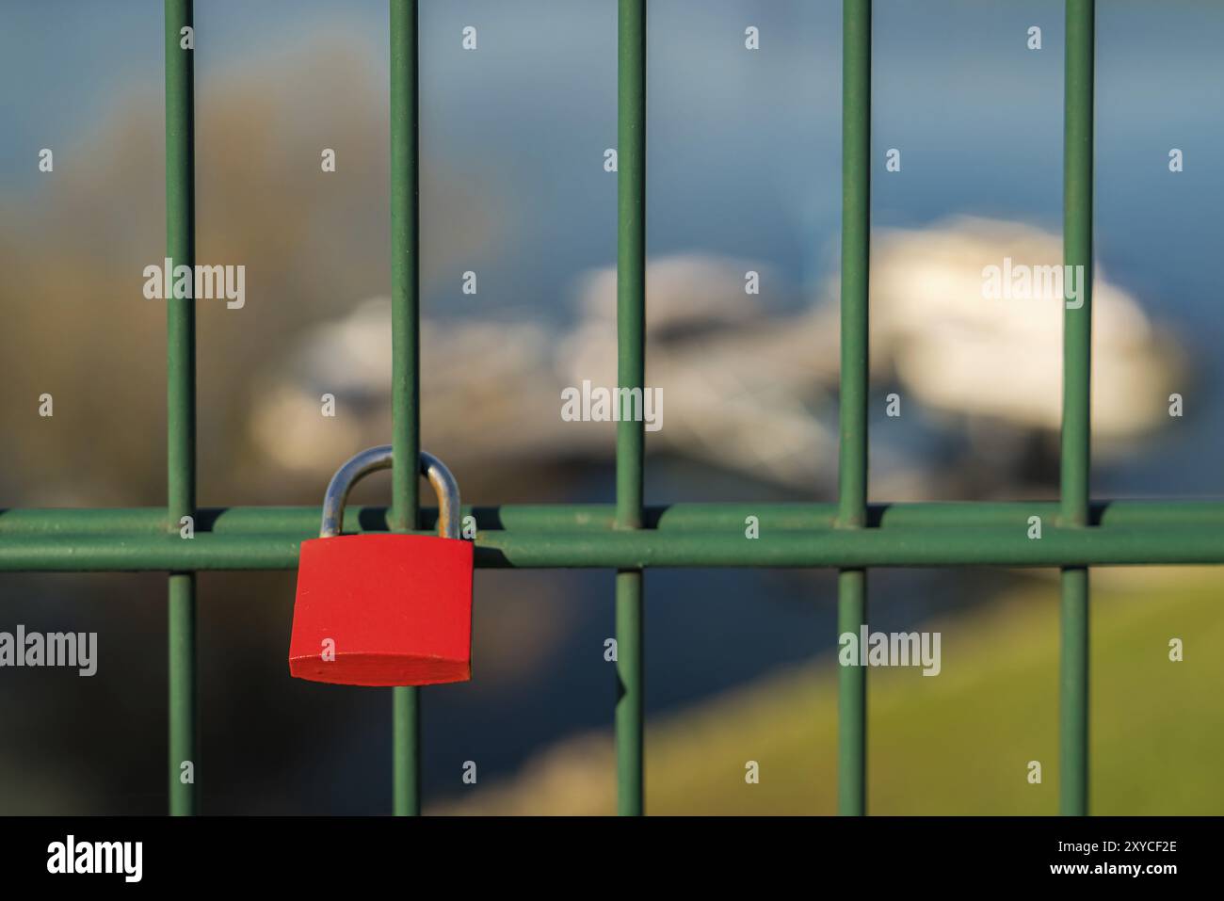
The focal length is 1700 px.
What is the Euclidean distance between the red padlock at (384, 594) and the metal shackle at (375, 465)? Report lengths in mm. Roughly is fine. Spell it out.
thirty-seven millimetres
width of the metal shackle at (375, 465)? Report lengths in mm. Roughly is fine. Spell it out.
thirty millimetres
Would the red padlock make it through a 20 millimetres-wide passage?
no
